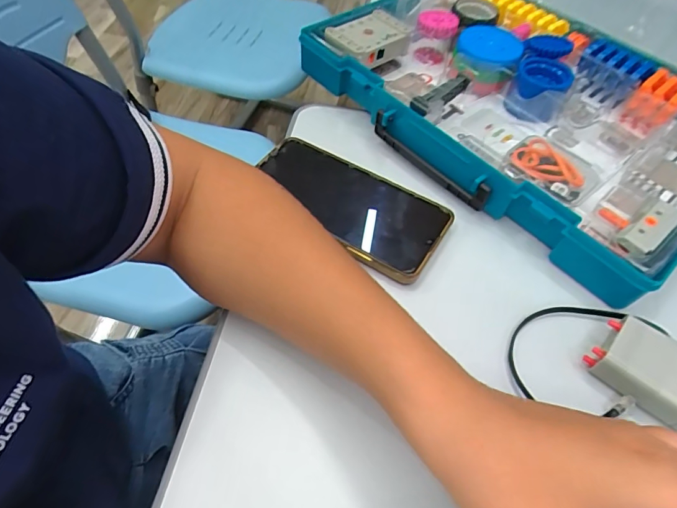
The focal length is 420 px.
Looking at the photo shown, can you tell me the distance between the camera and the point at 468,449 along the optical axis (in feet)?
0.53

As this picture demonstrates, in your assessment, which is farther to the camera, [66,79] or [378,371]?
[66,79]

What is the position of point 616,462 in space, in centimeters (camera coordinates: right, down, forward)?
(9.9, 7.4, 15.1)

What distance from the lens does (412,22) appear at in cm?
39.2

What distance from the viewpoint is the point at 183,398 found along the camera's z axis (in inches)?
15.58

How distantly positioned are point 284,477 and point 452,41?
1.288ft

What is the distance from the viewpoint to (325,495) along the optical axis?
9.10 inches

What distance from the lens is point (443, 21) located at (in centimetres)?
40.1

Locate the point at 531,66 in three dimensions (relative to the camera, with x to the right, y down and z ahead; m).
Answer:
(0.168, -0.163, 0.367)

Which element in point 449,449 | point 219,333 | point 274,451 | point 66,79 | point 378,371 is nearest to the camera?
point 449,449

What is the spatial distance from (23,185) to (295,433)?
18.5 cm

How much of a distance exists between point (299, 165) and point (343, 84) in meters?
0.09

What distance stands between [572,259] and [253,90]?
2.536 ft

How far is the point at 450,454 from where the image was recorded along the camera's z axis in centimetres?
16.3

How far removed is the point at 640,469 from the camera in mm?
148

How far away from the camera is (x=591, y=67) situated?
38.4cm

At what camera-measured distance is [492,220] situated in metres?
0.33

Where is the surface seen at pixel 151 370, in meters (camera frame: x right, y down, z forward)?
(-0.186, 0.115, 0.419)

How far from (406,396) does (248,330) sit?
134 millimetres

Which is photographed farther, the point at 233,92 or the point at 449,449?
the point at 233,92

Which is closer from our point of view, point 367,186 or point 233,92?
point 367,186

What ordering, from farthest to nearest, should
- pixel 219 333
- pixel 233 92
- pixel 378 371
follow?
1. pixel 233 92
2. pixel 219 333
3. pixel 378 371

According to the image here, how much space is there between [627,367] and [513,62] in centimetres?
26.4
